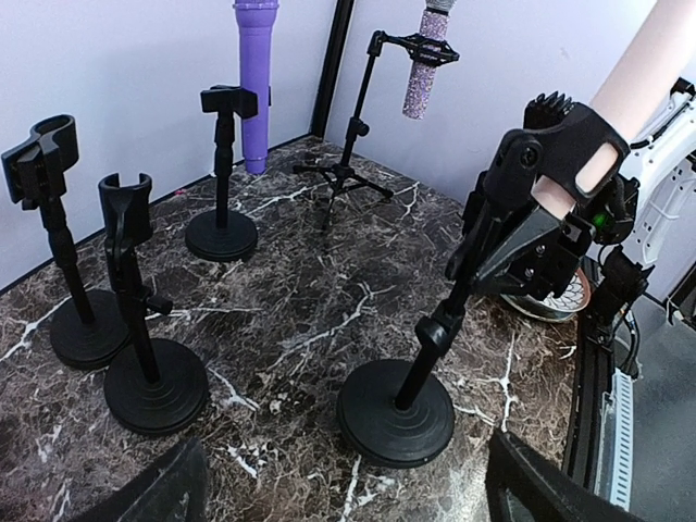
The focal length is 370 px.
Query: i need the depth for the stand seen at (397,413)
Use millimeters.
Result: about 318 mm
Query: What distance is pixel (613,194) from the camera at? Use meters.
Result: about 0.284 m
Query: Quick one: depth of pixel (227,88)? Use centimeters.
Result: about 38.8 cm
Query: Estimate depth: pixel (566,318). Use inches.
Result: about 20.3 in
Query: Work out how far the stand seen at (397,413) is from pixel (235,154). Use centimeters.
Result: about 60.8 cm
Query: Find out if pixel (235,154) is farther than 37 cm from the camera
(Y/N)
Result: Y
